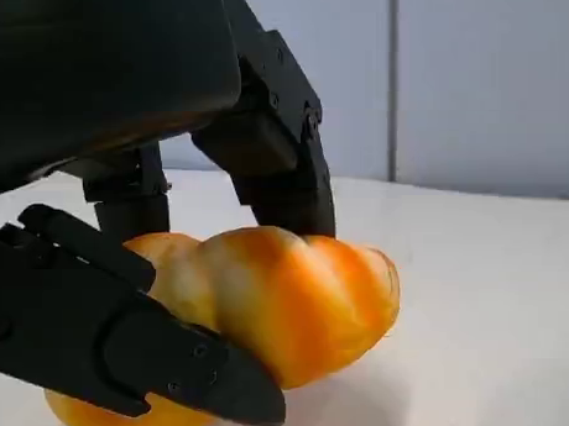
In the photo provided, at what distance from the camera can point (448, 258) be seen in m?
0.299

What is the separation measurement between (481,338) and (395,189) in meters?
0.208

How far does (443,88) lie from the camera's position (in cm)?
38.5

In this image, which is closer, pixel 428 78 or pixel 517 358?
pixel 517 358

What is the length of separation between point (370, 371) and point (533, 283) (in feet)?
0.384

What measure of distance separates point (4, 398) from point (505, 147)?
365mm

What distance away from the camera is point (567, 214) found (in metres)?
0.346

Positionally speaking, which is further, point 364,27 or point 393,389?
point 364,27

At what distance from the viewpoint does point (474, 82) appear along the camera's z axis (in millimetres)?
374

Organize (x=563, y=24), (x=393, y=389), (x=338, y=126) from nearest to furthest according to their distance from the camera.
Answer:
(x=393, y=389), (x=563, y=24), (x=338, y=126)

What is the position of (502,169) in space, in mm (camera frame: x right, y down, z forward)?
(167, -33, 389)

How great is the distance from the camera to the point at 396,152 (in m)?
0.422

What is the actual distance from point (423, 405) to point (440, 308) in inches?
2.91

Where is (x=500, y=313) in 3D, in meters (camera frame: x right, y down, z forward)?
(0.104, 0.049, 0.240)

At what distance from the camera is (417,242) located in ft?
1.053

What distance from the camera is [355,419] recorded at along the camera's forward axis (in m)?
0.177

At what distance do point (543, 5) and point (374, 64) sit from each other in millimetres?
119

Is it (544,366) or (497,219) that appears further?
(497,219)

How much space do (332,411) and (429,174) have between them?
27.7 cm

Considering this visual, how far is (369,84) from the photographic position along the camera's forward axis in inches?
16.11

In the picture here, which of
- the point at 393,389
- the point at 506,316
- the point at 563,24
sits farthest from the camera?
the point at 563,24

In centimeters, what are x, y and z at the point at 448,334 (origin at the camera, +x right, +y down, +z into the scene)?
(7.4, 5.5, 22.4)

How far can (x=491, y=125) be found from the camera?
380 millimetres
